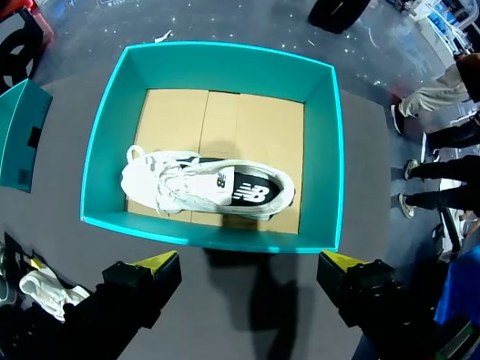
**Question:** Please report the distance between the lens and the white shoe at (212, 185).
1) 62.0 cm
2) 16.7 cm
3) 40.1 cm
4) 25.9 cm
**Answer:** 4

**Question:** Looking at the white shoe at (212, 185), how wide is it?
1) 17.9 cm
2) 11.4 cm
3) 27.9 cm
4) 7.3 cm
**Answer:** 4

